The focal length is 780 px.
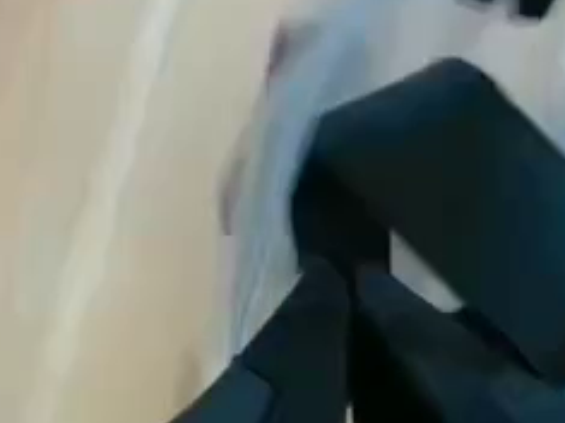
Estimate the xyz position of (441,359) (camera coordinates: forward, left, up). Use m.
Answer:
(0.077, -0.015, -0.014)

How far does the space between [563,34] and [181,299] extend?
136 mm

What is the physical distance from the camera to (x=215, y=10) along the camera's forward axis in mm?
247

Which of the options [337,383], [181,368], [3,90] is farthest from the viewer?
[3,90]

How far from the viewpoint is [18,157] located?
240 mm

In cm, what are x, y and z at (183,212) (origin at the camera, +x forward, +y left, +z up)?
(22.8, 2.9, 0.0)

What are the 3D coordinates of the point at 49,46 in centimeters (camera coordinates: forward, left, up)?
(25.1, 7.7, 5.4)

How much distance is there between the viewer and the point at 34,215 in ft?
0.767

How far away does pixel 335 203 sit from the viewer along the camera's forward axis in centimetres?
9.4

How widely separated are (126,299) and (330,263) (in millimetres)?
131

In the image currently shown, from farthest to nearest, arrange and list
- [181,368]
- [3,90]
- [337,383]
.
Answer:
[3,90]
[181,368]
[337,383]

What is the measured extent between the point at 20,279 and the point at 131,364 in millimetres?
43

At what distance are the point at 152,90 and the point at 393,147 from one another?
16.3 centimetres

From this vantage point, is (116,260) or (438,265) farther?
(116,260)

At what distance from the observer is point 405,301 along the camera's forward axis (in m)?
0.092

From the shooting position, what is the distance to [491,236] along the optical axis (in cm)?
8.5

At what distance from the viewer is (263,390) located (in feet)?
0.231

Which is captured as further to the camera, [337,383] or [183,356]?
[183,356]

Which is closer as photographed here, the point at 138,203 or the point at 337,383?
the point at 337,383

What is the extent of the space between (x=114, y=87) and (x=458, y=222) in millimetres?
178

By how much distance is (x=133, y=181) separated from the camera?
233 mm

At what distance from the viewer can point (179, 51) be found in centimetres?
24.4

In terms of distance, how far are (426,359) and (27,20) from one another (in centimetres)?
21.8
